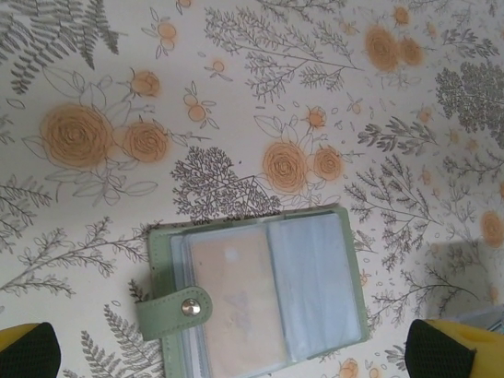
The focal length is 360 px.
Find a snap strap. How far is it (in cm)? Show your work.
Location: (175, 313)
Opposite edges: (139, 323), (210, 300)
Apparent size = √((210 − 139)² + (323 − 300)²) = 75 px
Real size ≈ 4.2 cm
Distance = focal length × real size / apparent size = 360 × 4.2 / 75 = 20.2 cm
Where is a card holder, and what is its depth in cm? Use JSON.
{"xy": [253, 299], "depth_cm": 23.6}
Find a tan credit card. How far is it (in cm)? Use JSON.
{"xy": [235, 303], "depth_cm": 23.1}
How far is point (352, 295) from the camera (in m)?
0.268
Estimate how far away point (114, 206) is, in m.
0.216
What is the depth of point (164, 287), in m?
0.216
